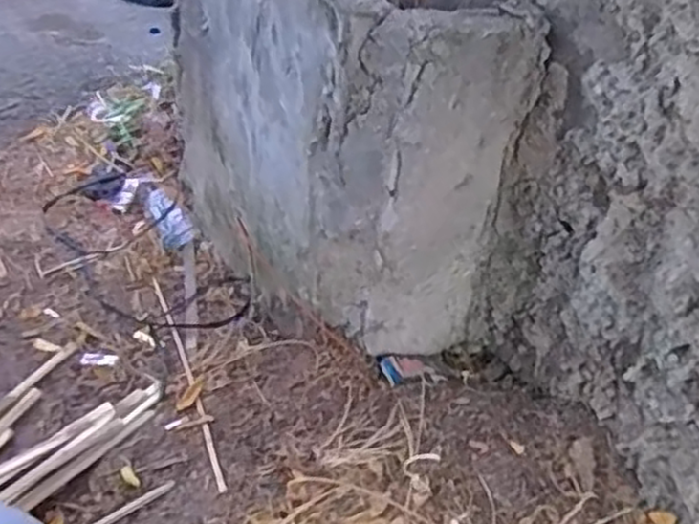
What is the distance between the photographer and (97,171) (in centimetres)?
162.1

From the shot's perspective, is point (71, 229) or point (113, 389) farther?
point (71, 229)

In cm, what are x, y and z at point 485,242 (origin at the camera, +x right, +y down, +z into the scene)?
(21.0, -3.1, 116.7)

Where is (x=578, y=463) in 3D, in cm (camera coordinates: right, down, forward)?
(30.8, 26.9, 104.0)

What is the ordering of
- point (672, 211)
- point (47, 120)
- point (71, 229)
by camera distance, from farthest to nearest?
1. point (47, 120)
2. point (71, 229)
3. point (672, 211)

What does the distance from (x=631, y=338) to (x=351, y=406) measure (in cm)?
39.4

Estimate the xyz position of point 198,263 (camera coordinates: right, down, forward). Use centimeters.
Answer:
(-28.9, 0.2, 143.7)

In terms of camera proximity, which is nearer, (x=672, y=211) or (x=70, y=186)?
(x=672, y=211)

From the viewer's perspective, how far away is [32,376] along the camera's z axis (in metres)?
1.190

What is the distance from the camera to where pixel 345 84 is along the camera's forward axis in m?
0.978

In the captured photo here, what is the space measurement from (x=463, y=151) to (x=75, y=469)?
2.276 feet

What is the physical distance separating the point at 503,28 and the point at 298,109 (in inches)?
12.20

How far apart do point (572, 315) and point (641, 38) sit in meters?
0.387

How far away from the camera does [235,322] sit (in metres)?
1.296

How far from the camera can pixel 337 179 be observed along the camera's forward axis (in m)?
1.035

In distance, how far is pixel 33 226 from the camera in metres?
1.488

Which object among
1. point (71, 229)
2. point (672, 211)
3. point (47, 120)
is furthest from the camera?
point (47, 120)

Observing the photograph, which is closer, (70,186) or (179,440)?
(179,440)

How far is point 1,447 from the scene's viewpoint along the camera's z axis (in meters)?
1.063

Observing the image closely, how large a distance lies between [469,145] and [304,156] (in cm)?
23.7

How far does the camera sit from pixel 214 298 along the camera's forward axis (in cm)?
134.5

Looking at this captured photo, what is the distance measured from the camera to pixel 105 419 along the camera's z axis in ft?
3.670

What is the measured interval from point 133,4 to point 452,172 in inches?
70.19
